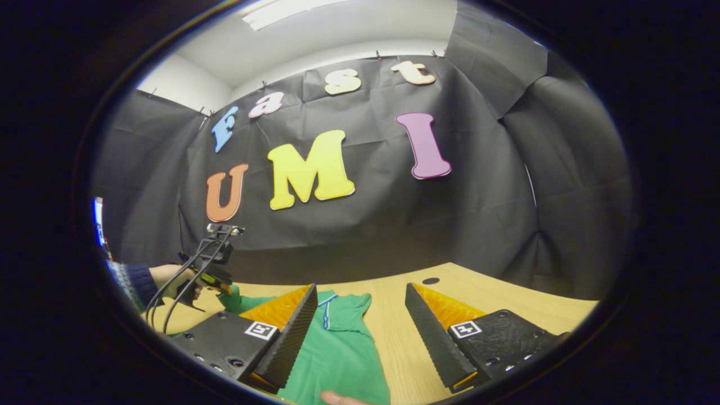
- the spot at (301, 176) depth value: 66.8 cm
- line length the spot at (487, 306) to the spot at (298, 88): 132.1 cm
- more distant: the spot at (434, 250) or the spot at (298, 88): the spot at (298, 88)
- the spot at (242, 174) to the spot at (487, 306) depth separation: 46.4 cm
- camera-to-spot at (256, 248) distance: 62.0 cm
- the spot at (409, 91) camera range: 67.1 cm
